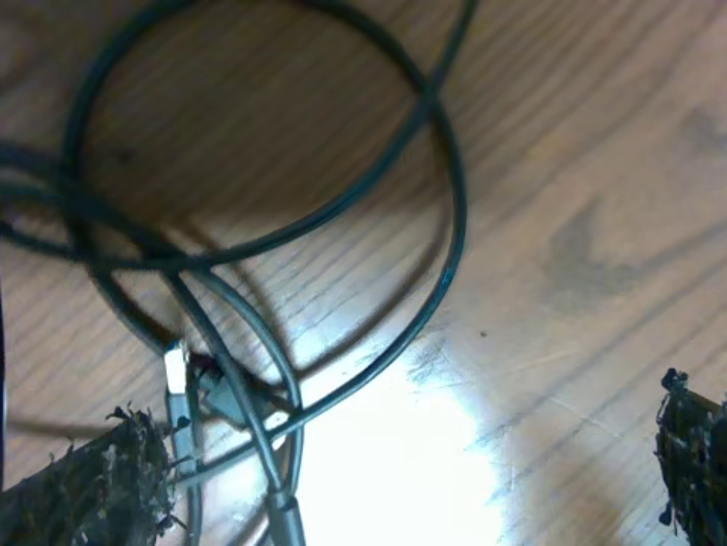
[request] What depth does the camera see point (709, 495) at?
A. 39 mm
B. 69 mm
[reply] B
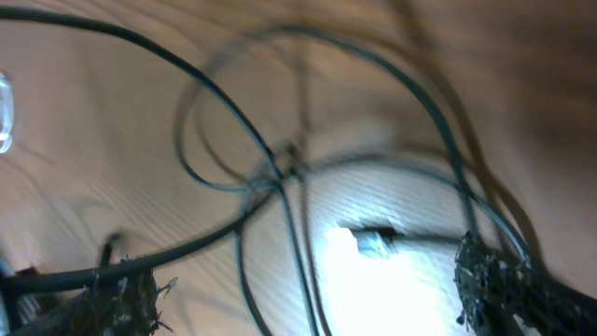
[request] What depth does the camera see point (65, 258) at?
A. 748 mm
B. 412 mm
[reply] B
